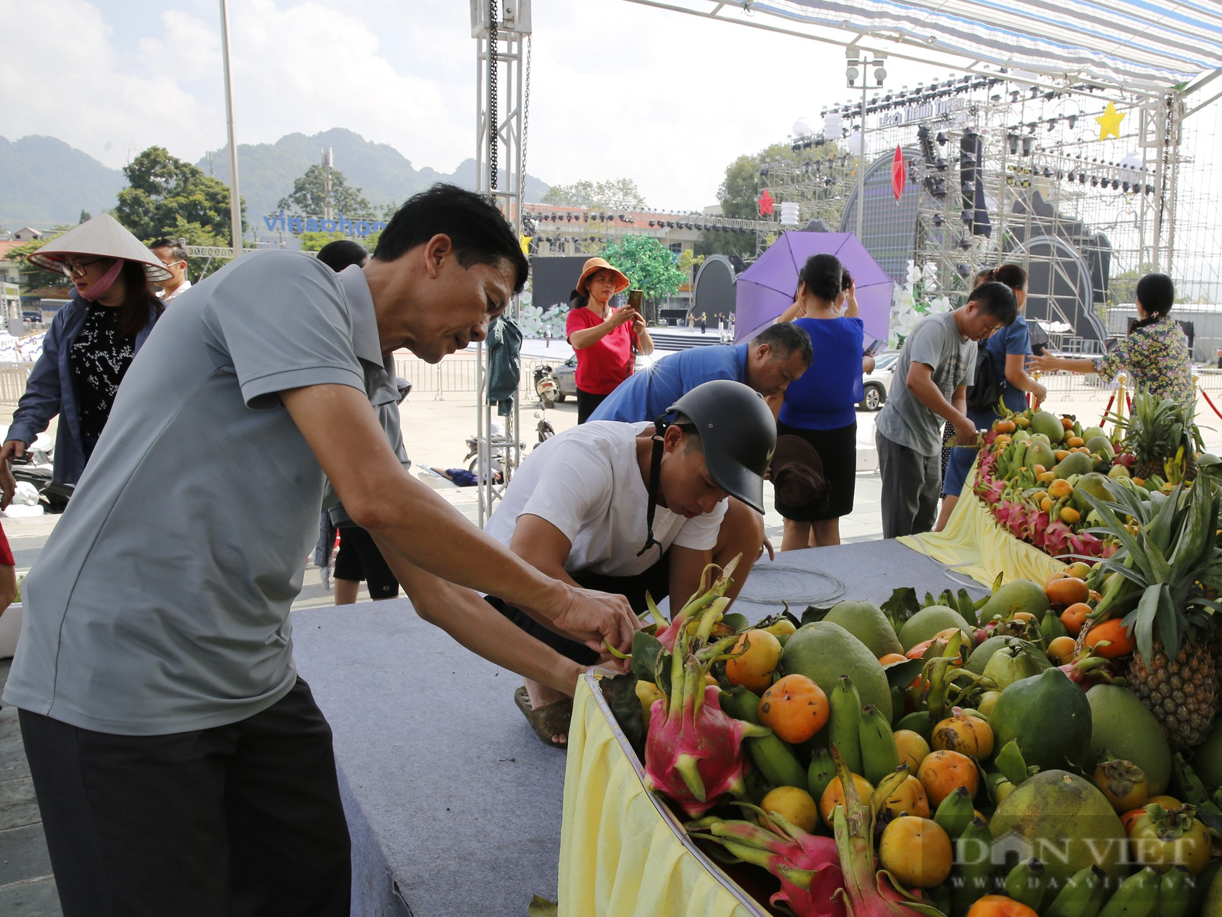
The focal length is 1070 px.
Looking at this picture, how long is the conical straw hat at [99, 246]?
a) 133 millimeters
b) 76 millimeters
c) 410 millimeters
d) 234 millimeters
c
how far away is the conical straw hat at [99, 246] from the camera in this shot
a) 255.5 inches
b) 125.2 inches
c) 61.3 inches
b
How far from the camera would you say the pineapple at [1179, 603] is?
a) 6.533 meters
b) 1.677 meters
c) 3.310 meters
b
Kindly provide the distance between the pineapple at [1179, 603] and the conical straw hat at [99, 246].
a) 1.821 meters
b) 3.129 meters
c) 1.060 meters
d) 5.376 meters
b
